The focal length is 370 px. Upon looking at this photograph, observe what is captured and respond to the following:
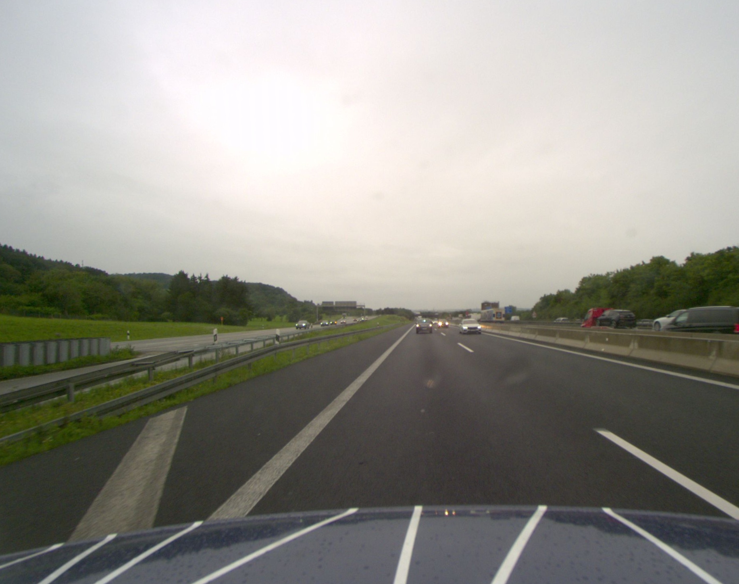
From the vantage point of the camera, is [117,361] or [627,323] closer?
[117,361]

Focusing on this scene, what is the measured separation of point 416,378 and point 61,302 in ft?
226

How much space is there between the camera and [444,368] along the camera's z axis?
11677mm

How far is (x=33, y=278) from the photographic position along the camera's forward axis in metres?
61.9

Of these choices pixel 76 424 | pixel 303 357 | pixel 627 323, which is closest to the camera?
pixel 76 424

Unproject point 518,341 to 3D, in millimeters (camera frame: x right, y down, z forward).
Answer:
(9757, 3187, 22408)

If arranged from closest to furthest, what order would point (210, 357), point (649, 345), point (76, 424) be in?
point (76, 424), point (649, 345), point (210, 357)

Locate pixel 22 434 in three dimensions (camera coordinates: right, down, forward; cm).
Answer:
(-494, 209, 594)

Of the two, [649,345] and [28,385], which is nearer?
[649,345]

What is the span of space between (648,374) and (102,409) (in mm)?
12301

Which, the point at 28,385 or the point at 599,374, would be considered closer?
the point at 599,374

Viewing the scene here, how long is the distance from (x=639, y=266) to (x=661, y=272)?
16.2 ft

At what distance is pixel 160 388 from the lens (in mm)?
9522

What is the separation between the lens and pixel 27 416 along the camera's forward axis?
7.29 metres

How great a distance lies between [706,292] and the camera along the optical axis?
176 ft

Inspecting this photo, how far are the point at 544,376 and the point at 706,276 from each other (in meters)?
67.0

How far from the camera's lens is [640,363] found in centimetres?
1055

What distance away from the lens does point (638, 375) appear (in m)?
8.70

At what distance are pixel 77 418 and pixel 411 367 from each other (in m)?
8.26

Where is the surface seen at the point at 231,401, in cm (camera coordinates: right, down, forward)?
(-296, 244, 844)

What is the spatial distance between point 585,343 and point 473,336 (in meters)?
15.3

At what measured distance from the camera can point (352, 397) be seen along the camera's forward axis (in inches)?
314

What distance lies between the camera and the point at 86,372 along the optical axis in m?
14.6
